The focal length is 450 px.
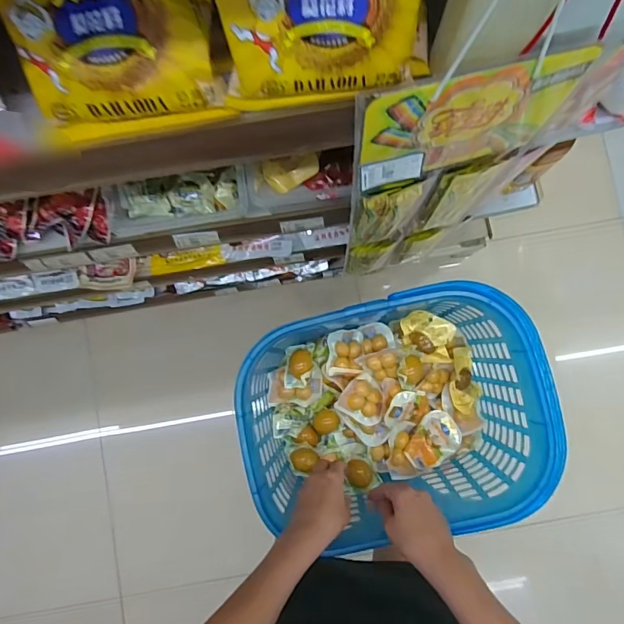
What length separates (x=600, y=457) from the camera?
141.6 cm

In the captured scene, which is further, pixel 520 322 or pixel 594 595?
pixel 594 595

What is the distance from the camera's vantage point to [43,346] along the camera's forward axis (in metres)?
1.74

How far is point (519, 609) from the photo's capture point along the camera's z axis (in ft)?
5.12

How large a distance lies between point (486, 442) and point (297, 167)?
51.7cm

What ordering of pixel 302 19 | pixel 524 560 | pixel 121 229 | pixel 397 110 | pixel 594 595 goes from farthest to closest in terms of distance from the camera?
pixel 524 560 → pixel 594 595 → pixel 121 229 → pixel 397 110 → pixel 302 19

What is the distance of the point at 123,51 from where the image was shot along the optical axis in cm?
30.4

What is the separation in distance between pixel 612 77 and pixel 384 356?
1.456 ft

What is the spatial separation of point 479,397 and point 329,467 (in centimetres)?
29.3

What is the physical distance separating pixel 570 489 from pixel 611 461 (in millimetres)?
173

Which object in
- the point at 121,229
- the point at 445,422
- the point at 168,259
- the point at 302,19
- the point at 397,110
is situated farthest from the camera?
the point at 168,259

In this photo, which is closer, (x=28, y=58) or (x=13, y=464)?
(x=28, y=58)

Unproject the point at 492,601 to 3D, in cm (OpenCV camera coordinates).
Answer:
(16.7, 26.5, 41.2)

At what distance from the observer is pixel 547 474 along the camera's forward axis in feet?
1.83

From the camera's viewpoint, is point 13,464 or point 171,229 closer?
point 171,229

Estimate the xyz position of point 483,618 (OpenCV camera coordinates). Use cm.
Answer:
(15.3, 27.2, 40.2)

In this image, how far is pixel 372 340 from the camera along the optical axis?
72.9 cm

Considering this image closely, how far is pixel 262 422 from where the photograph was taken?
26.16 inches

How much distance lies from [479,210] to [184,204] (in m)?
0.59

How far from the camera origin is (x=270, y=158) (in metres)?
0.57

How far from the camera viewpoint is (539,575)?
154.5 cm

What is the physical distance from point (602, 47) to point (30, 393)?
2002mm

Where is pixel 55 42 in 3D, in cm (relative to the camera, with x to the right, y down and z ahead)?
(-16.9, -17.9, 29.8)
